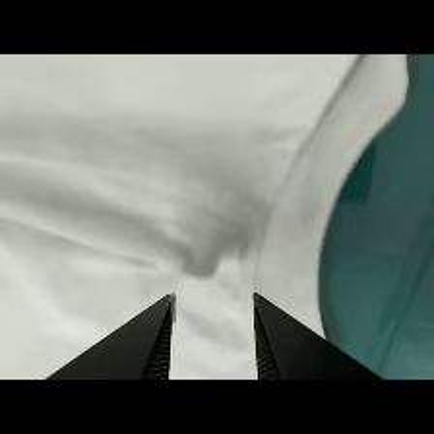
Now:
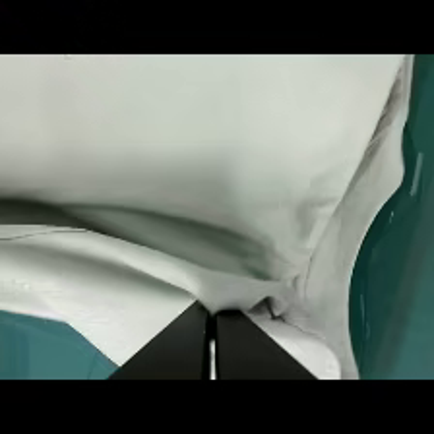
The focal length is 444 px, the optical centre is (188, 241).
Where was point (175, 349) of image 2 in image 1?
on the gripper
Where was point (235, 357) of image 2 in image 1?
on the gripper
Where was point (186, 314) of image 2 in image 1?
on the gripper
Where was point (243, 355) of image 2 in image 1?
on the gripper
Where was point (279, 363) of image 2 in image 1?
on the gripper
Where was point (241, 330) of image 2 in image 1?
on the gripper
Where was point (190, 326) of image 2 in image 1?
on the gripper
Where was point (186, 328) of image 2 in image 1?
on the gripper
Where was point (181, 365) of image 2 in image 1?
on the gripper
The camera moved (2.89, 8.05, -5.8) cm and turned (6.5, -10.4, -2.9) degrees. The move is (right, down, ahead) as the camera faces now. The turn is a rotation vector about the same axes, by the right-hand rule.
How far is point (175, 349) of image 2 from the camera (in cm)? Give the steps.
Same point in image 1: it moves with the camera, so can't triangulate
Estimated depth: about 11.8 cm
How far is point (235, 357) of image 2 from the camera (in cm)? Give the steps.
Same point in image 1: it moves with the camera, so can't triangulate
Estimated depth: about 11.5 cm
